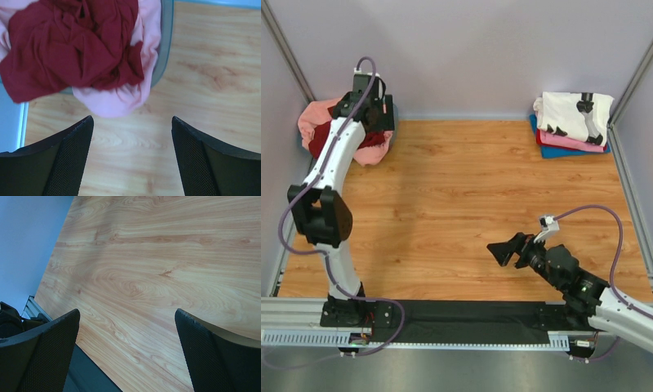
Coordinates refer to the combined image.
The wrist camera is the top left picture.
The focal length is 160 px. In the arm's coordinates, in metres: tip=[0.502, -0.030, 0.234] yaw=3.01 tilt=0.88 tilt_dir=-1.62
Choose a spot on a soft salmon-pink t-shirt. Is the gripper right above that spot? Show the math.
Soft salmon-pink t-shirt: at (122, 100)
Where the gripper would land: (141, 109)
Error right in the picture ~ -0.030 m
Error up in the picture ~ 0.018 m
Picture right, in the arm's axes = (cos(yaw), sin(yaw)) = (cos(3.01), sin(3.01)) = (-0.991, 0.131)
Picture up, in the arm's axes = (-sin(yaw), cos(yaw)) = (-0.131, -0.991)
Move = error right * picture right + error up * picture up = -0.030 * (-0.991, 0.131) + 0.018 * (-0.131, -0.991) = (0.027, -0.022) m
Goal = tip + move = (0.502, -0.030) + (0.027, -0.022) = (0.529, -0.052) m
Length of the move = sqrt(0.027**2 + (-0.022)**2) = 0.035 m
Lined up (within 0.02 m)? 0.035 >= 0.02, so no
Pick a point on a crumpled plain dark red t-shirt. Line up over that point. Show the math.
Crumpled plain dark red t-shirt: at (73, 49)
Where the gripper would land: (141, 109)
Error right in the picture ~ -0.113 m
Error up in the picture ~ 0.105 m
Picture right, in the arm's axes = (cos(yaw), sin(yaw)) = (cos(3.01), sin(3.01)) = (-0.991, 0.131)
Picture up, in the arm's axes = (-sin(yaw), cos(yaw)) = (-0.131, -0.991)
Move = error right * picture right + error up * picture up = -0.113 * (-0.991, 0.131) + 0.105 * (-0.131, -0.991) = (0.098, -0.119) m
Goal = tip + move = (0.502, -0.030) + (0.098, -0.119) = (0.600, -0.149) m
Length of the move = sqrt(0.098**2 + (-0.119)**2) = 0.154 m
Lined up already (within 0.02 m)? 0.154 >= 0.02, so no
